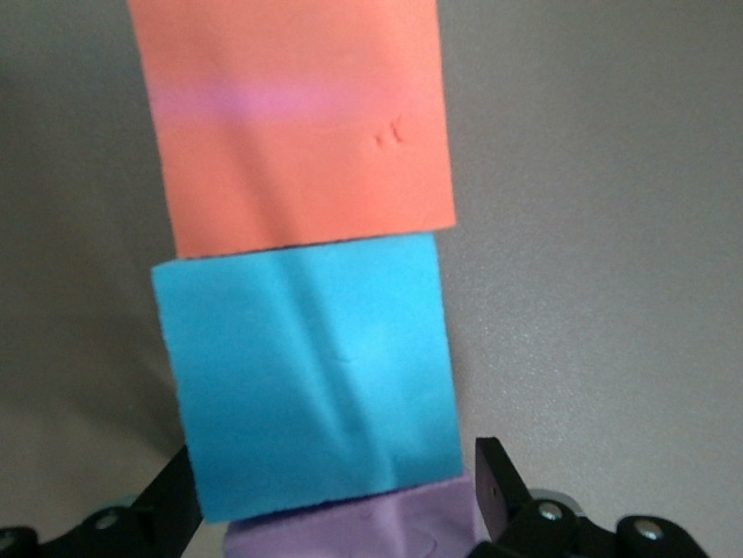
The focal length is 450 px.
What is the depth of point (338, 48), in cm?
9.0
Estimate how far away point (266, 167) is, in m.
0.092
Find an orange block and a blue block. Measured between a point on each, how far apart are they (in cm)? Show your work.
Orange block: pixel (297, 109), depth ≈ 9.1 cm
Blue block: pixel (310, 365), depth ≈ 9.8 cm
Gap across the image ≈ 5.3 cm
Depth gap = 9.8 - 9.1 = 0.7 cm
Distance = √(gap across the image² + depth gap²) = √(5.3² + 0.7²) = 5.3 cm
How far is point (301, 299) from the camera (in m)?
0.096
